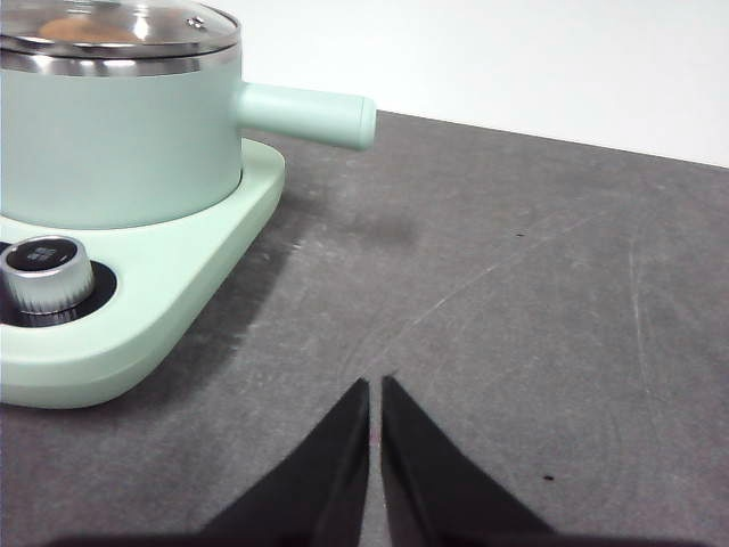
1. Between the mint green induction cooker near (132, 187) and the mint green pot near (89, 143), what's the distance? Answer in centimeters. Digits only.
3.0
